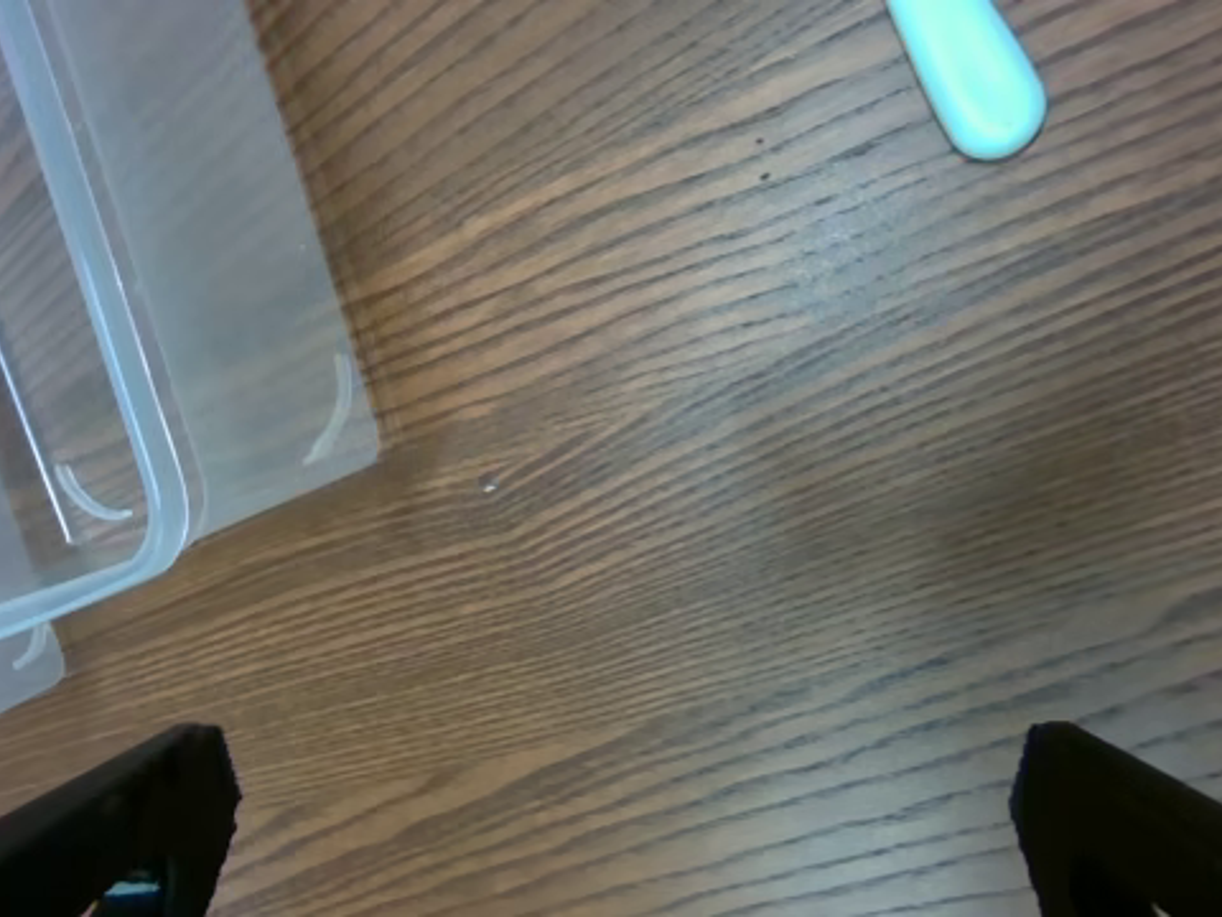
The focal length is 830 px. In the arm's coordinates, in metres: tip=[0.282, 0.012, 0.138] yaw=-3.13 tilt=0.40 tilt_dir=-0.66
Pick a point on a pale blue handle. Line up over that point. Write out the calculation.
Pale blue handle: pixel (966, 75)
Spot straight below the gripper: (781, 491)
Offset right in the image: about 0.039 m
Offset up in the image: about 0.105 m
Image right, in the arm's axes = (cos(yaw), sin(yaw)) = (cos(-3.13), sin(-3.13)) = (-1.000, -0.012)
Image up, in the arm's axes = (-sin(yaw), cos(yaw)) = (0.012, -1.000)
Move = offset right * image right + offset up * image up = 0.039 * (-1.000, -0.012) + 0.105 * (0.012, -1.000) = (-0.038, -0.105) m
Goal = tip + move = (0.282, 0.012) + (-0.038, -0.105) = (0.244, -0.093) m
Length of the move = sqrt((-0.038)^2 + (-0.105)^2) = 0.112 m
Lined up to begin with (within 0.02 m)? 0.112 >= 0.02, so no
